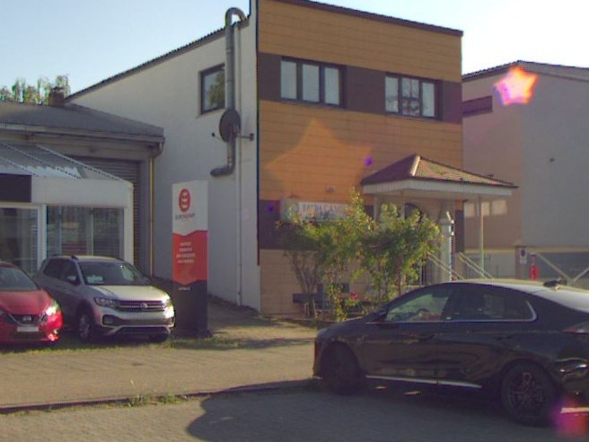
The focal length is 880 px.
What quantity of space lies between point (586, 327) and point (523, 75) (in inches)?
1162

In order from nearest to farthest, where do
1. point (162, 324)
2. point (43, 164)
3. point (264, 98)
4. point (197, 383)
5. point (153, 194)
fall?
point (197, 383) → point (162, 324) → point (43, 164) → point (264, 98) → point (153, 194)

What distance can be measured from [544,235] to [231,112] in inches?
700

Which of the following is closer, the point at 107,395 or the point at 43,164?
the point at 107,395

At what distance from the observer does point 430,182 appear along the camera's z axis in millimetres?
26129

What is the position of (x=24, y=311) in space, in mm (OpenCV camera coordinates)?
(-4624, 1483, 14653)

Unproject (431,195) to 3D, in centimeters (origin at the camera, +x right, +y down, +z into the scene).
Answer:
(420, -77, 2896)

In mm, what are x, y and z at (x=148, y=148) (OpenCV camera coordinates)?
(-4881, -2322, 29076)

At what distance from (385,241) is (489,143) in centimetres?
1876

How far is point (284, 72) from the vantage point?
1175 inches

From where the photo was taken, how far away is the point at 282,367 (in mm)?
13080

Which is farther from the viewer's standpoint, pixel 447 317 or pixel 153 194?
pixel 153 194

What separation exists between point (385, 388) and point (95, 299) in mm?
6602

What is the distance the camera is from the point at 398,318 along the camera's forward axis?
430 inches

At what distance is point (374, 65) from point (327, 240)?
817 centimetres

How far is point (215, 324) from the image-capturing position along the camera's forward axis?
19858 millimetres

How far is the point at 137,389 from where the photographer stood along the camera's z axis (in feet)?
34.6

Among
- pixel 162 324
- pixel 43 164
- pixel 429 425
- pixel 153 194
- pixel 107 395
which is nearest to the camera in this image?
pixel 429 425

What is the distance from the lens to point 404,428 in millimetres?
8895

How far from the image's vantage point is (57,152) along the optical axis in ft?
80.2

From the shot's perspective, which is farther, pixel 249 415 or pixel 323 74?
pixel 323 74

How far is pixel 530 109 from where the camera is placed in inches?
1477

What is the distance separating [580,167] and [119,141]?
20693 millimetres
